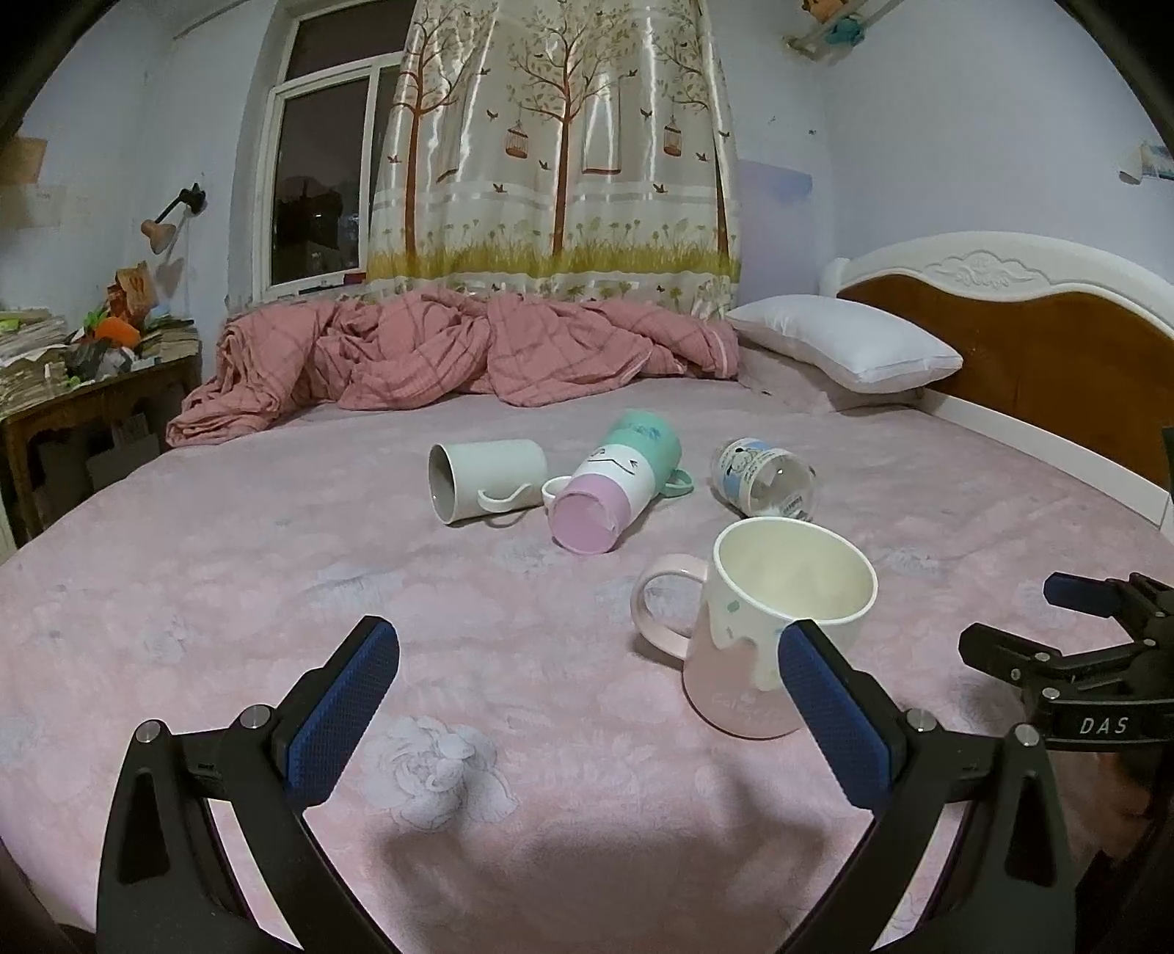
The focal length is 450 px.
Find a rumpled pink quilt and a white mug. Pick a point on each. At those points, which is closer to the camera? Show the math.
Rumpled pink quilt: at (456, 360), depth ≈ 102.6 cm
White mug: at (489, 481), depth ≈ 43.3 cm
Depths: 43.3 < 102.6
Closer: white mug
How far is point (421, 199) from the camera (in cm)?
113.9
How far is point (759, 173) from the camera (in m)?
1.242
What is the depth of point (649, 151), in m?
1.087
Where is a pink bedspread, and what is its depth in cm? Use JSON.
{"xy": [221, 588], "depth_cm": 30.2}
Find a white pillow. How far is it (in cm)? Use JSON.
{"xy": [844, 353], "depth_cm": 84.5}
